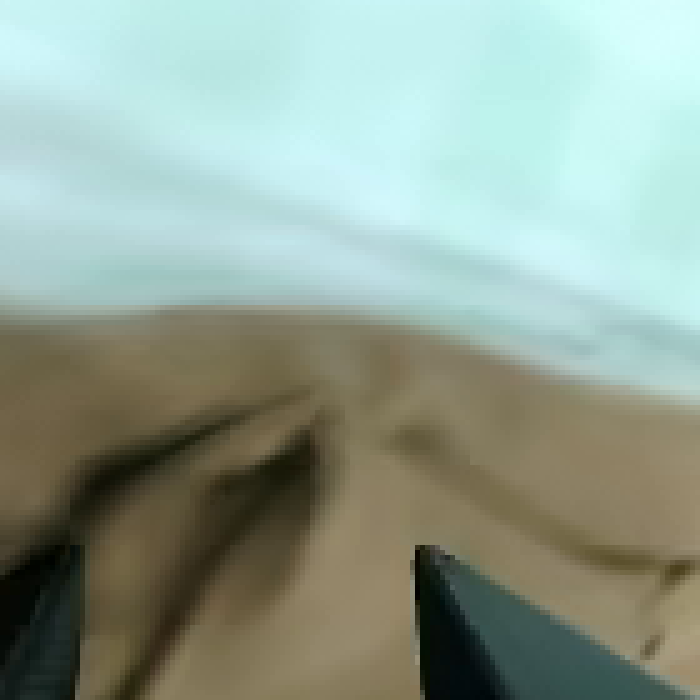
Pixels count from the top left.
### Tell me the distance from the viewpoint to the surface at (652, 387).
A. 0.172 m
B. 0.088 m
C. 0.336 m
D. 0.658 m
C

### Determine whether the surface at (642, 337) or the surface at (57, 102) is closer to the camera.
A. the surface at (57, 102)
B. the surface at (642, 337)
A

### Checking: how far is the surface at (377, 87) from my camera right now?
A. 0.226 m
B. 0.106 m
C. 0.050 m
A

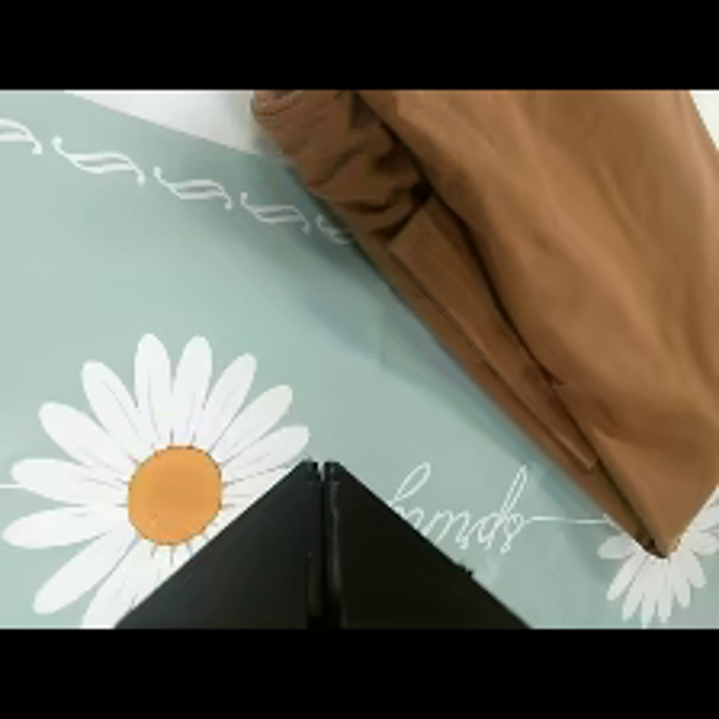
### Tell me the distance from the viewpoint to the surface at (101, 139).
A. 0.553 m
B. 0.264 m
B

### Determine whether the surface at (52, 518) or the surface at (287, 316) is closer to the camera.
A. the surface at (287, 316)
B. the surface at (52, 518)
B

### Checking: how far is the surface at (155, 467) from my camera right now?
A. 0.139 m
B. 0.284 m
B

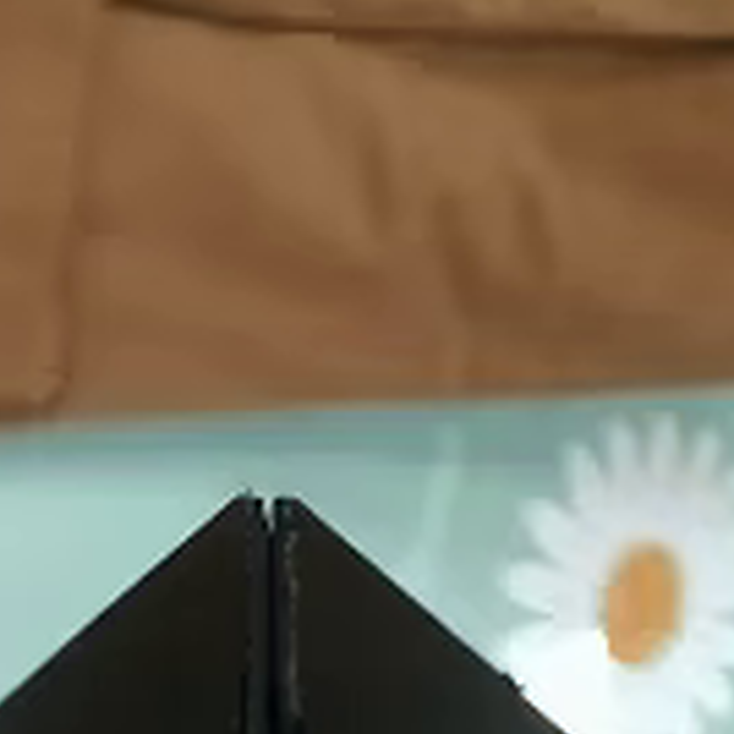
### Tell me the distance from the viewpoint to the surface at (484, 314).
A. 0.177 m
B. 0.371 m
B

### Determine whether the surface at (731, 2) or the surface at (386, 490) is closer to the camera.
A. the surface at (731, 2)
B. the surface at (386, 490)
B

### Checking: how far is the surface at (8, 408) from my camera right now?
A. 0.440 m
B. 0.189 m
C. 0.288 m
C

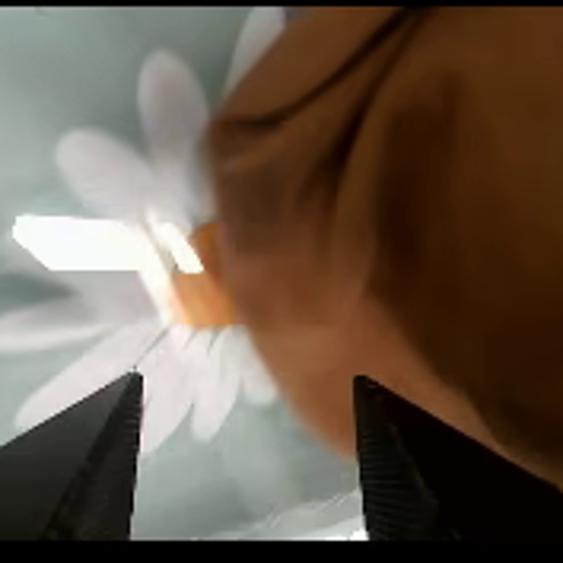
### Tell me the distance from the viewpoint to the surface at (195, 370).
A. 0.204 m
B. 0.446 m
A

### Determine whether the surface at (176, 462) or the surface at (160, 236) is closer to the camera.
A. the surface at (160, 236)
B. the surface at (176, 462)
A

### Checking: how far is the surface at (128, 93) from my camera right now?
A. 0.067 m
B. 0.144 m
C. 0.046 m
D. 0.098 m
B

